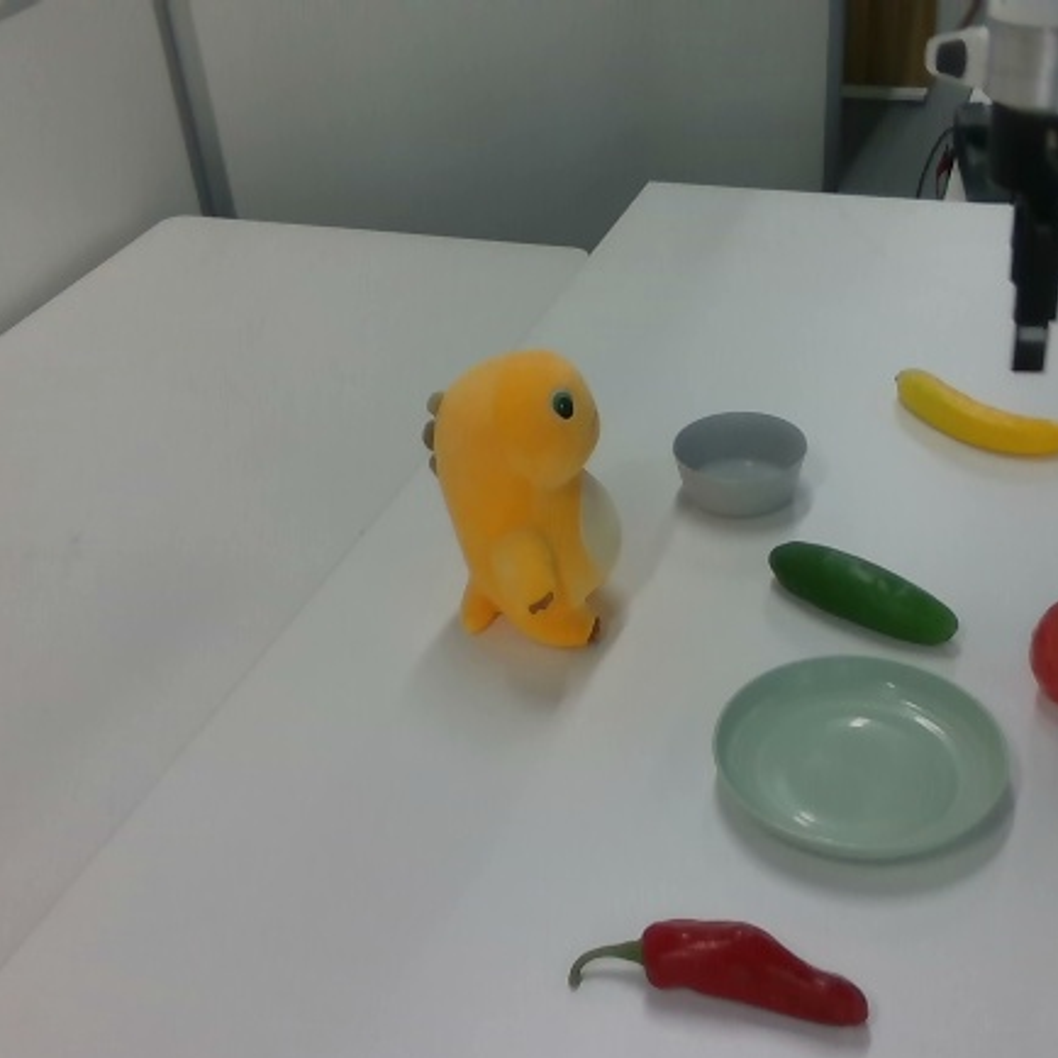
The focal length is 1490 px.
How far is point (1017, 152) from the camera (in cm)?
92.9
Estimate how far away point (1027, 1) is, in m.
0.877
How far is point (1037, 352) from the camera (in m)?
0.973
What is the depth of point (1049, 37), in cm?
87.8
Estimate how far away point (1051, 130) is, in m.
0.944
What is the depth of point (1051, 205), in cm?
93.7
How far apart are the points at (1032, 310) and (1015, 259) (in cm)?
4.4
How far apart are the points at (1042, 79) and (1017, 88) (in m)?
0.016
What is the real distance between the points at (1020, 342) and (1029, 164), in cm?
11.5
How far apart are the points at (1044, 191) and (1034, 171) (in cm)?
1.4
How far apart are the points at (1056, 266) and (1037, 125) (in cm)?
8.8
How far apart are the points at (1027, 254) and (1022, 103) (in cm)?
9.0
